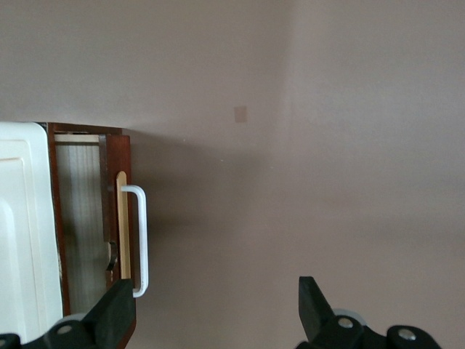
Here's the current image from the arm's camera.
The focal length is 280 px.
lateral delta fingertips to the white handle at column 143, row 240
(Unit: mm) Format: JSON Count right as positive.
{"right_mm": -121}
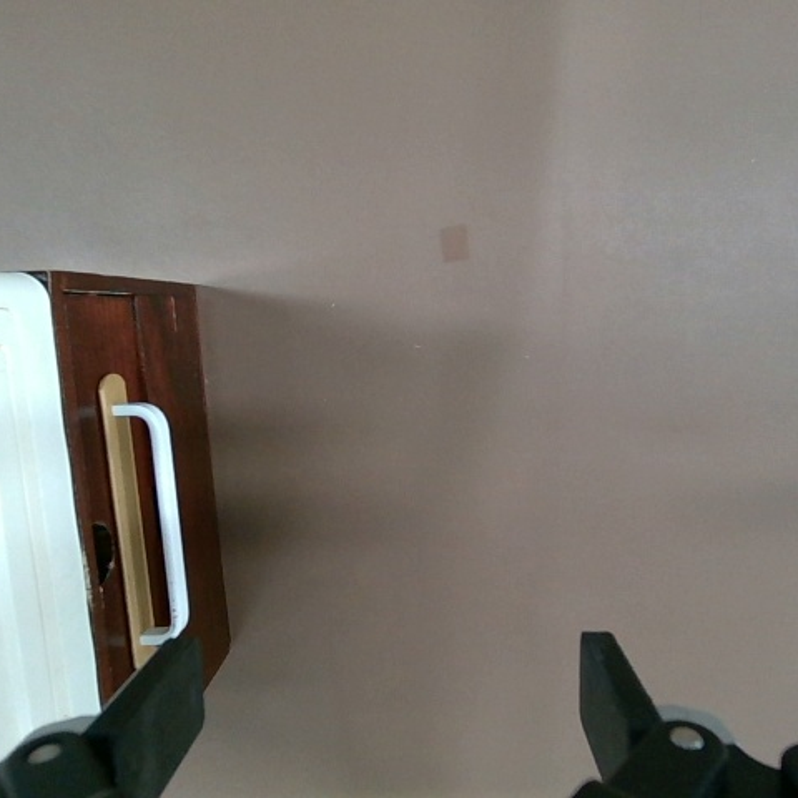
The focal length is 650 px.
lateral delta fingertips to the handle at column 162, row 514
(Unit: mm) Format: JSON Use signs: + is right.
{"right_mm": -170}
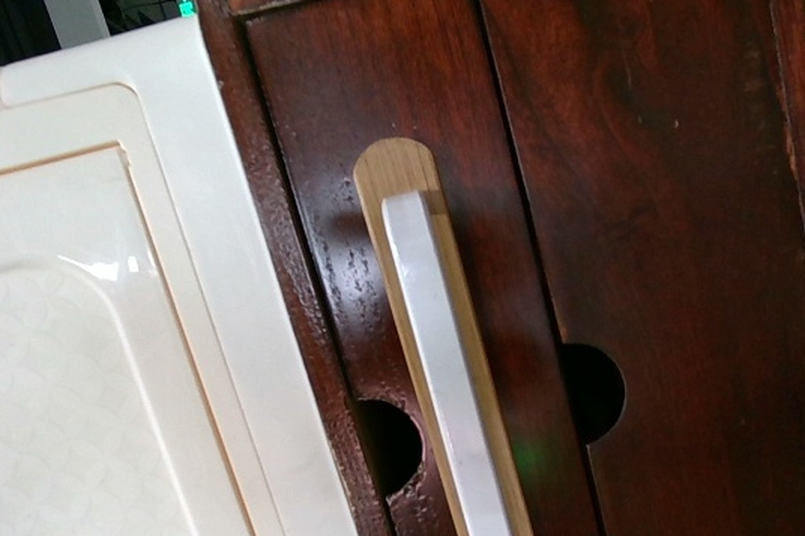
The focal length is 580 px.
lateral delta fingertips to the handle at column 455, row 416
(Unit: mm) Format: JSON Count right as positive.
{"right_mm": 12}
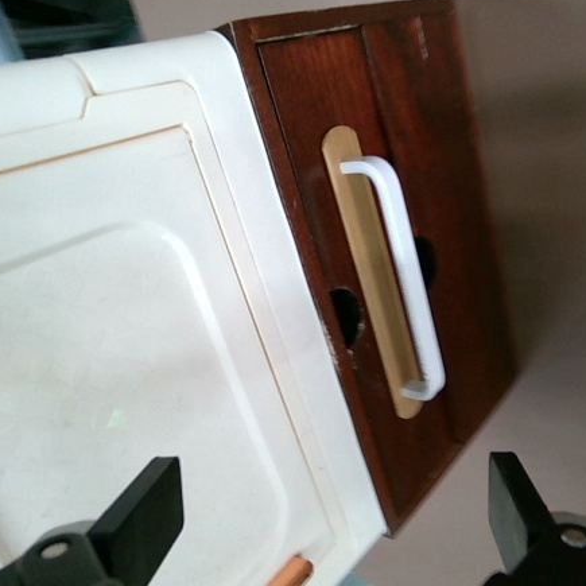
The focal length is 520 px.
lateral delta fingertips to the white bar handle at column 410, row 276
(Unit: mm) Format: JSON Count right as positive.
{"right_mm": 37}
